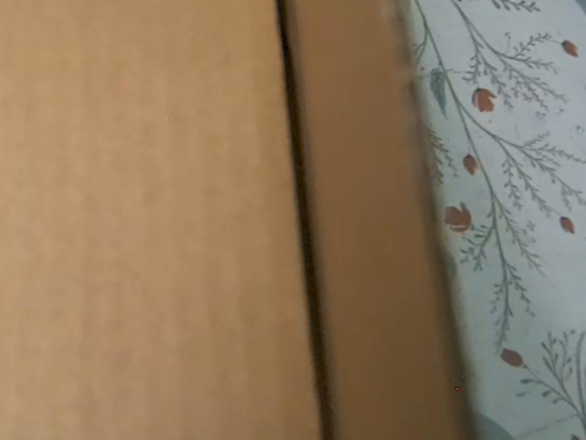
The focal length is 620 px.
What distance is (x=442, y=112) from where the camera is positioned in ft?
0.975

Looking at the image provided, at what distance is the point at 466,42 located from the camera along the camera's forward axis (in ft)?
1.020

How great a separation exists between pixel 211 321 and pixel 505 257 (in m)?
0.228

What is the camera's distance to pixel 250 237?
8.2 centimetres

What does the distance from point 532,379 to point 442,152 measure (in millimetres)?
88

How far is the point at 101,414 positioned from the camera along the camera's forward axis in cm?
7.2

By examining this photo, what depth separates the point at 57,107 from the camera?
0.079 m

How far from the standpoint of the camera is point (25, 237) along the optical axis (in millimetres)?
75

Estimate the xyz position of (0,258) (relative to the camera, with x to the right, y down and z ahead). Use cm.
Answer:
(-3.7, 0.5, 7.4)

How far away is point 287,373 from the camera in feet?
0.258

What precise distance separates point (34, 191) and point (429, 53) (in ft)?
0.837

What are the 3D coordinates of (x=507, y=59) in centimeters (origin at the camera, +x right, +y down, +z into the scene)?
(9.4, -7.2, 31.6)

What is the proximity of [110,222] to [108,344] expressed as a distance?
14 millimetres

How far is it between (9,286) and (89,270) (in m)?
0.010

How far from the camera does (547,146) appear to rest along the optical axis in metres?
0.308

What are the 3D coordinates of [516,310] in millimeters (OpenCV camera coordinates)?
(82, 31, 282)

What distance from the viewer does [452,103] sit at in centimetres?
30.0
